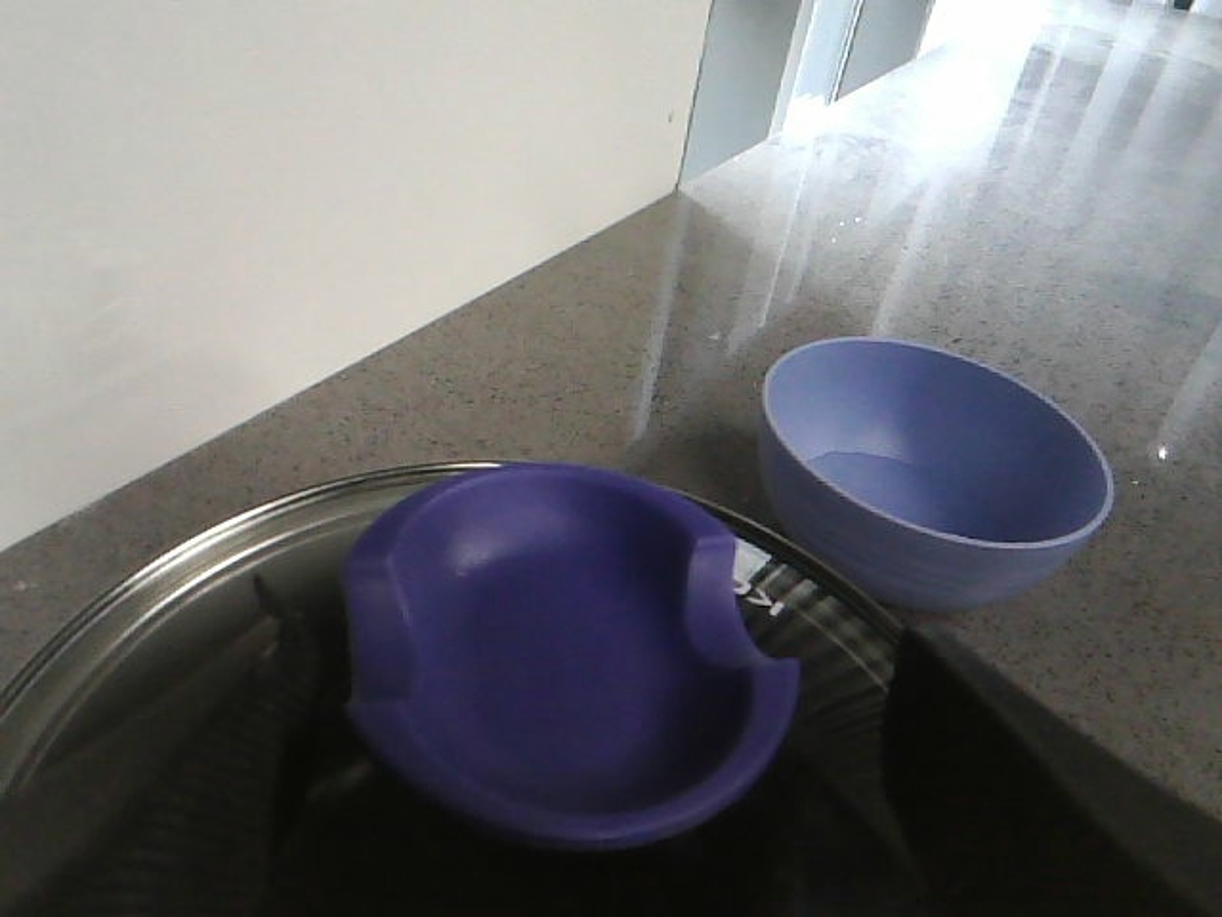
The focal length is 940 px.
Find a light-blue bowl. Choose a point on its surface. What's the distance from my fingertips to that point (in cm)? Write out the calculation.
Where the fingertips would meet: pixel (609, 688), depth ≈ 11.6 cm
Light-blue bowl: pixel (923, 472), depth ≈ 47.4 cm
Forward = object depth − fingertip depth = 47.4 − 11.6 = 35.8 cm
Right of the fingertips ≈ 15.6 cm
Down from the fingertips ≈ -0.7 cm
Distance = √(forward² + right² + down²) = √(35.8² + 15.6² + (-0.7)²) = 39.1 cm
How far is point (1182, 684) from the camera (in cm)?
39.9
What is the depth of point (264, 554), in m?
0.187
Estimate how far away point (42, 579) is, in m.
0.344
